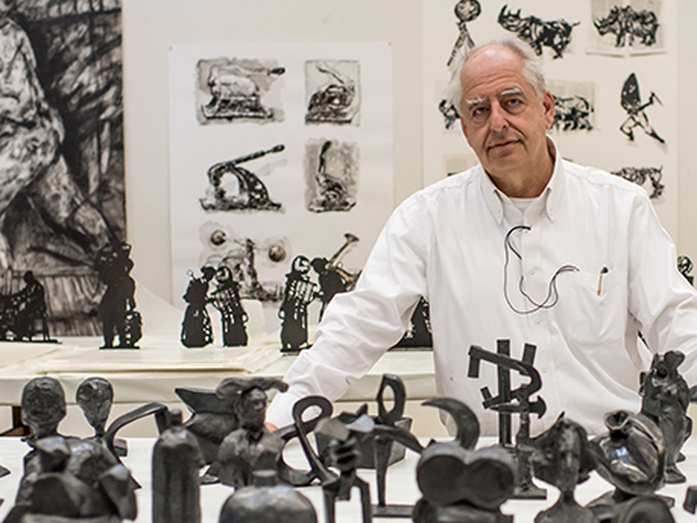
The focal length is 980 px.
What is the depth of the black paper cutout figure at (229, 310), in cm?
343.4
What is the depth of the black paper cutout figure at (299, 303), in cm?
328.9
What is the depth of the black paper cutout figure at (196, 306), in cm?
336.1
